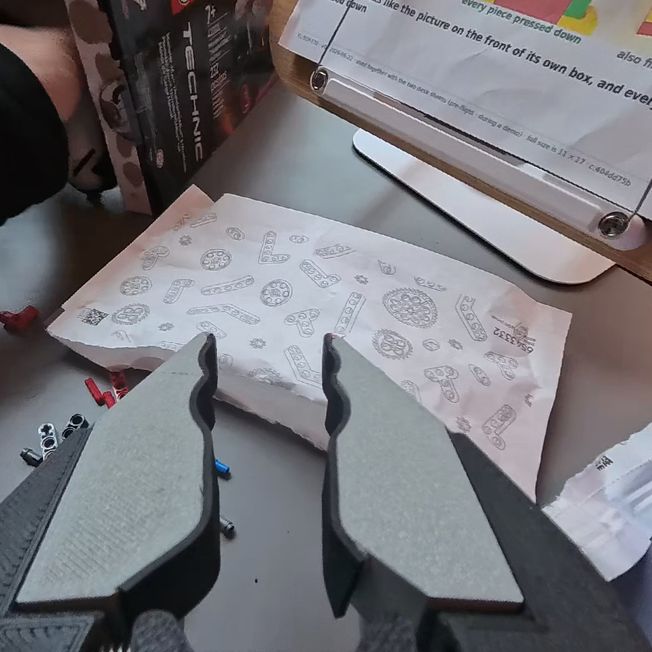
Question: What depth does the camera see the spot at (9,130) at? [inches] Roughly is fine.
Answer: 9 in

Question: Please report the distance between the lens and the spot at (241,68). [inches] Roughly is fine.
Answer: 15 in

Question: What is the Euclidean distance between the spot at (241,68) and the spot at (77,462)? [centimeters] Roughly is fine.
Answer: 39 cm

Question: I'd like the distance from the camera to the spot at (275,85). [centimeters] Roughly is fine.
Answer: 47 cm

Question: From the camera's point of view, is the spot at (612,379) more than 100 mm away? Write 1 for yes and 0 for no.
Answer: 1

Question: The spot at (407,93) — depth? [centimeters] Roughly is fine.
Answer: 30 cm

